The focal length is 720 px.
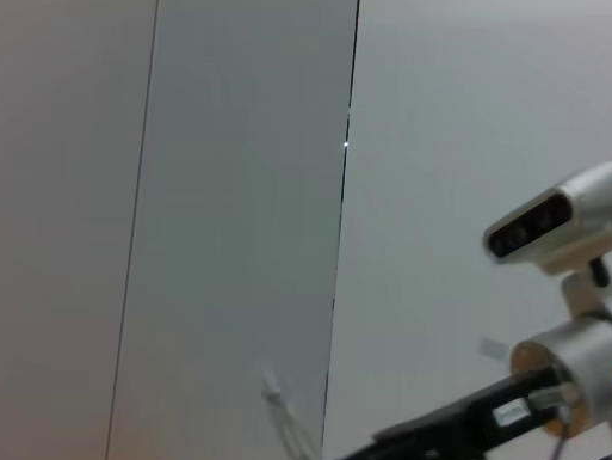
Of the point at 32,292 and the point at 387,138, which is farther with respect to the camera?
the point at 387,138

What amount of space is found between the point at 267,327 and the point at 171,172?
0.234 m

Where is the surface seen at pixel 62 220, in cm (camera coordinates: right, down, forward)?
(-17.0, -0.7, 50.2)

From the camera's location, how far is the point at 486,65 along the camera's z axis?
0.889m

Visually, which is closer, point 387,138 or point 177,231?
point 177,231

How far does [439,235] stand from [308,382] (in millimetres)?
237

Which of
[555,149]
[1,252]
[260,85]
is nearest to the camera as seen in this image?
[1,252]

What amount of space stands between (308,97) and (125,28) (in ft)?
1.050

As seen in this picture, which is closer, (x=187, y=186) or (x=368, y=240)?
(x=187, y=186)

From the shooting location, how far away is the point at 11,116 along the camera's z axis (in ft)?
1.514

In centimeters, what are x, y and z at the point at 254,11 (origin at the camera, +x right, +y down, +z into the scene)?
(-5.2, -21.9, 73.4)

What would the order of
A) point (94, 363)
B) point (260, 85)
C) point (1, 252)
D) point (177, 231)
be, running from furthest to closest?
point (260, 85), point (177, 231), point (94, 363), point (1, 252)

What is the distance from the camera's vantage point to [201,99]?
65.2cm

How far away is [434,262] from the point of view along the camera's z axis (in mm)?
884

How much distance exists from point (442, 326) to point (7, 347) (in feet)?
1.776

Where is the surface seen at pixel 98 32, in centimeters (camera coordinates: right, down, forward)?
(-15.2, -14.5, 53.3)

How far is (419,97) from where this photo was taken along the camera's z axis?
0.917 m

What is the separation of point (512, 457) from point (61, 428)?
519 millimetres

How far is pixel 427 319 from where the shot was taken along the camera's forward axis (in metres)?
0.878

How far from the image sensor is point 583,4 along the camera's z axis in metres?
0.853

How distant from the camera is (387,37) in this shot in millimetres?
945

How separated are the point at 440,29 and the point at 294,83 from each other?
22.3cm

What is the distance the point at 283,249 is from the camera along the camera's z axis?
80.2 cm
